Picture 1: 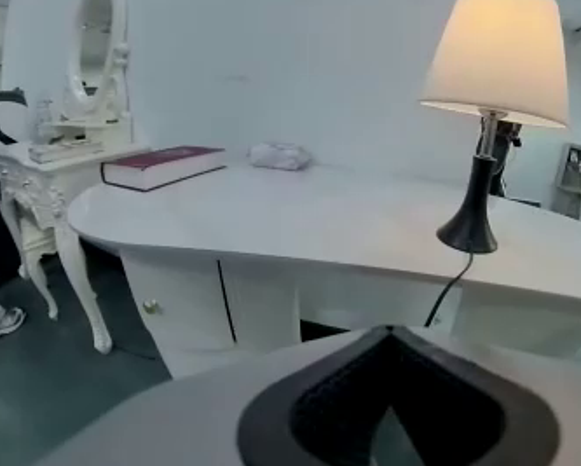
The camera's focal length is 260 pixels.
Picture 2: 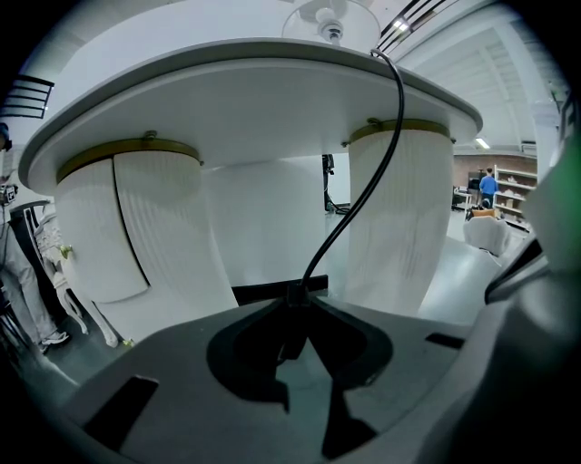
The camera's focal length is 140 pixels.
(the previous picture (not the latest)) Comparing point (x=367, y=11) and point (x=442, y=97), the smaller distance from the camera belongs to point (x=442, y=97).
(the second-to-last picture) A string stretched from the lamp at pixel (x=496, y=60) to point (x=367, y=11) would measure 60 centimeters.
